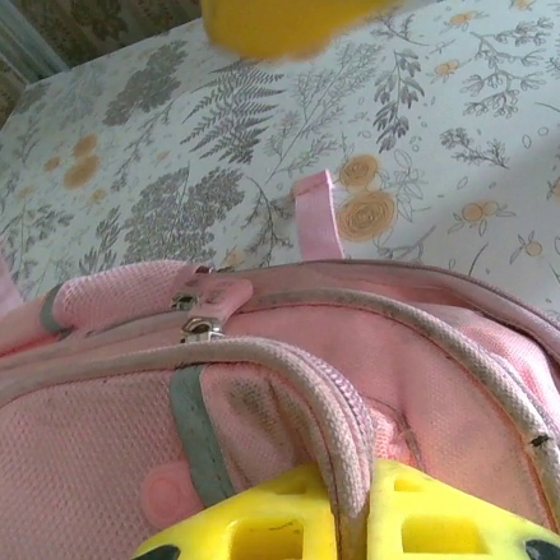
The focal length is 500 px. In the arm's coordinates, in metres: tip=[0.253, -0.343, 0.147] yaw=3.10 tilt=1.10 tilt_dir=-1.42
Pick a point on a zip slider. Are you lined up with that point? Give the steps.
Zip slider: at (218, 299)
Going straight down, the gripper lands at: (353, 488)
Error right in the image ≈ -0.045 m
Error up in the image ≈ 0.061 m
Image right, in the arm's axes = (cos(yaw), sin(yaw)) = (cos(3.10), sin(3.10)) = (-0.999, 0.042)
Image up, in the arm's axes = (-sin(yaw), cos(yaw)) = (-0.042, -0.999)
Move = error right × image right + error up × image up = -0.045 × (-0.999, 0.042) + 0.061 × (-0.042, -0.999) = (0.042, -0.063) m
Goal = tip + move = (0.253, -0.343) + (0.042, -0.063) = (0.295, -0.406) m
Distance to move = √(0.042² + (-0.063)²) = 0.076 m
Lined up (within 0.02 m)? 0.076 ≥ 0.02, so no
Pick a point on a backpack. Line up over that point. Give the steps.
Backpack: at (128, 398)
Going straight down, the gripper lands at: (353, 488)
Error right in the image ≈ -0.058 m
Error up in the image ≈ 0.028 m
Image right, in the arm's axes = (cos(yaw), sin(yaw)) = (cos(3.10), sin(3.10)) = (-0.999, 0.042)
Image up, in the arm's axes = (-sin(yaw), cos(yaw)) = (-0.042, -0.999)
Move = error right × image right + error up × image up = -0.058 × (-0.999, 0.042) + 0.028 × (-0.042, -0.999) = (0.057, -0.030) m
Goal = tip + move = (0.253, -0.343) + (0.057, -0.030) = (0.310, -0.373) m
Distance to move = √(0.057² + (-0.030)²) = 0.064 m
Lined up before the move (within 0.02 m)? 0.064 ≥ 0.02, so no
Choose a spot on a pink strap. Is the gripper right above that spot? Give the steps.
Pink strap: at (318, 232)
Going straight down, the gripper lands at: (353, 488)
Error right in the image ≈ -0.062 m
Error up in the image ≈ 0.187 m
Image right, in the arm's axes = (cos(yaw), sin(yaw)) = (cos(3.10), sin(3.10)) = (-0.999, 0.042)
Image up, in the arm's axes = (-sin(yaw), cos(yaw)) = (-0.042, -0.999)
Move = error right × image right + error up × image up = -0.062 × (-0.999, 0.042) + 0.187 × (-0.042, -0.999) = (0.054, -0.189) m
Goal = tip + move = (0.253, -0.343) + (0.054, -0.189) = (0.307, -0.532) m
Distance to move = √(0.054² + (-0.189)²) = 0.197 m
Lined up (within 0.02 m)? 0.197 ≥ 0.02, so no
